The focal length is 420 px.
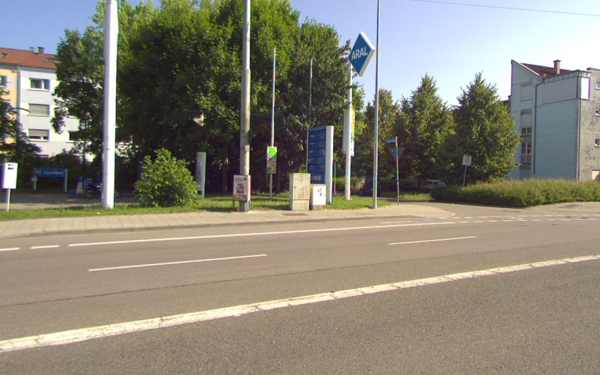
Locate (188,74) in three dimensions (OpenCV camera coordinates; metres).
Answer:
(-5.26, -5.10, 19.60)

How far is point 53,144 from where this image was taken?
48299mm

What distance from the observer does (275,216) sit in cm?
1378

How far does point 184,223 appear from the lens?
12158mm

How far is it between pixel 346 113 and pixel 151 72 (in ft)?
33.0

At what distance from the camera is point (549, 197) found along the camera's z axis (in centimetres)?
2457

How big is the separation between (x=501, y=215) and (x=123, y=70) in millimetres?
18496

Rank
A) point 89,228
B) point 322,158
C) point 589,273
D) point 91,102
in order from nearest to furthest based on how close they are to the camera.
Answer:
point 589,273, point 89,228, point 322,158, point 91,102

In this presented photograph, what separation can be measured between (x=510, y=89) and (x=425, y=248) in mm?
42632

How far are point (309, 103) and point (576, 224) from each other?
12.4 meters

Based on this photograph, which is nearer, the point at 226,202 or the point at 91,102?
the point at 226,202

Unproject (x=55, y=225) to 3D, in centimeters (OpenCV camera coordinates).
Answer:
(-636, 94, 1111)

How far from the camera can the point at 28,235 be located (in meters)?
10.3

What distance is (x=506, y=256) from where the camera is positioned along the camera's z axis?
7676mm

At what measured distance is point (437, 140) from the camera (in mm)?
35703

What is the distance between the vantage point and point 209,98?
19311 millimetres

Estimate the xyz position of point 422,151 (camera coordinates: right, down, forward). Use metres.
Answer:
(10.82, -3.03, 36.21)

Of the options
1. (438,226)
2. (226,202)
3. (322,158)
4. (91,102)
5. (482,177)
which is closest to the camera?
(438,226)

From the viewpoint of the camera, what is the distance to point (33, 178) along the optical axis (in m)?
29.4

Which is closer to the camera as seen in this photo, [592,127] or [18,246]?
[18,246]

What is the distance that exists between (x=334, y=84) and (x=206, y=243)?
47.5ft

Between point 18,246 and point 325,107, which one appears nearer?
point 18,246

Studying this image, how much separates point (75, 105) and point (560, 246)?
32298 mm
